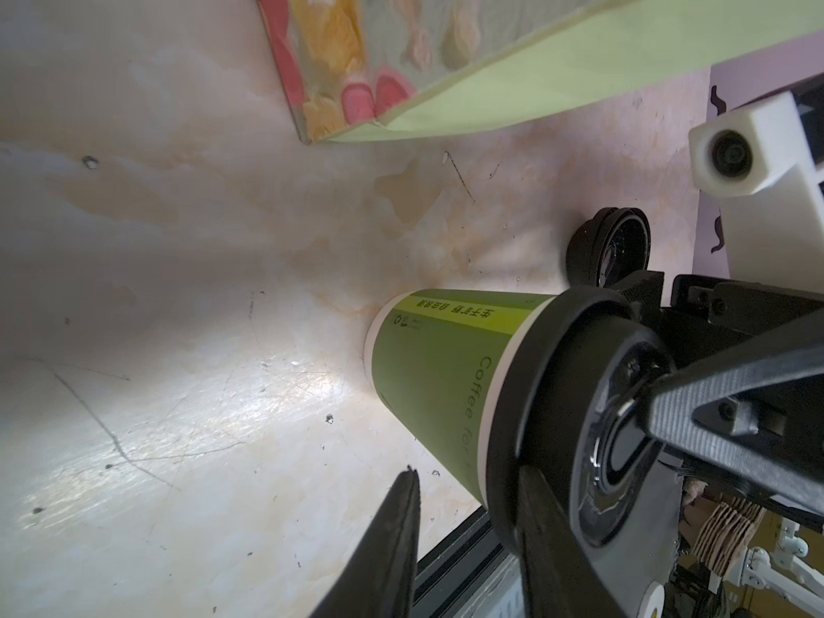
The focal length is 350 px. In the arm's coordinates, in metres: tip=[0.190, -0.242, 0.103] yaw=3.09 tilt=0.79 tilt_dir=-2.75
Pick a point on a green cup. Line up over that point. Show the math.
Green cup: at (443, 338)
Where the gripper would land: (322, 383)
Offset right in the image ~ 0.024 m
Offset up in the image ~ 0.029 m
Image right, in the arm's axes = (cos(yaw), sin(yaw)) = (cos(3.09), sin(3.09)) = (-0.999, 0.052)
Image up, in the arm's axes = (-sin(yaw), cos(yaw)) = (-0.052, -0.999)
Move = offset right * image right + offset up * image up = 0.024 * (-0.999, 0.052) + 0.029 * (-0.052, -0.999) = (-0.025, -0.028) m
Target = tip + move = (0.190, -0.242) + (-0.025, -0.028) = (0.165, -0.270) m
Distance to move = sqrt((-0.025)**2 + (-0.028)**2) = 0.038 m
Lined up before the move (within 0.02 m)? 0.038 >= 0.02, so no
